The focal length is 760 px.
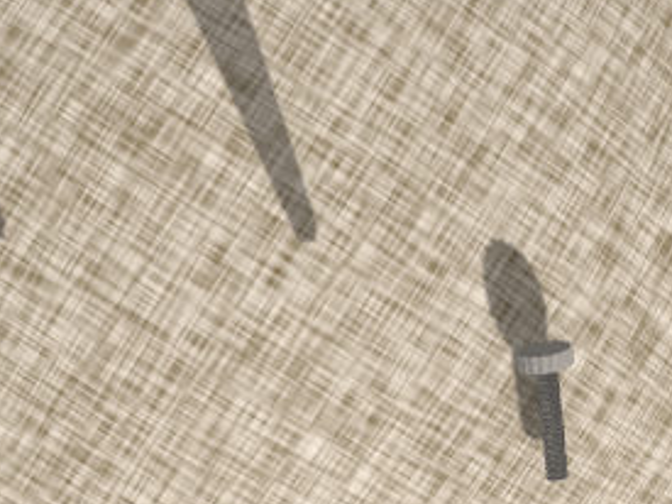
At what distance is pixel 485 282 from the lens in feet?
0.612

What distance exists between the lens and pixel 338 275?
0.181m

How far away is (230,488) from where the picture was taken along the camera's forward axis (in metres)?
0.181

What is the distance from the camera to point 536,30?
184mm

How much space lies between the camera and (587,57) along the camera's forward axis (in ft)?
0.613

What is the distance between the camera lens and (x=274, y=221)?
17.8 cm

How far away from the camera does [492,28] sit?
18.3 cm

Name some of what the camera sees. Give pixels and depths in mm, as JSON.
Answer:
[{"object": "bolt", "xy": [548, 402], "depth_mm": 181}]
